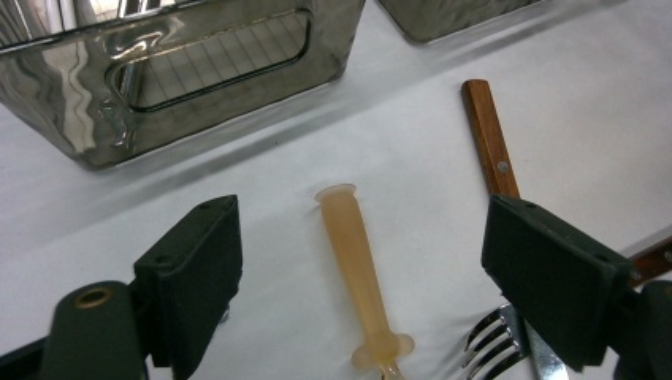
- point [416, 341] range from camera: 15.8 centimeters.
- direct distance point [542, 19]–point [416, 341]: 25.5 centimeters.
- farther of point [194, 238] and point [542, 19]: Point [542, 19].
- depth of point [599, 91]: 24.0 centimeters.
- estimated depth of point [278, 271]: 16.0 centimeters.
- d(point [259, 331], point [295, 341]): 1.6 centimeters.
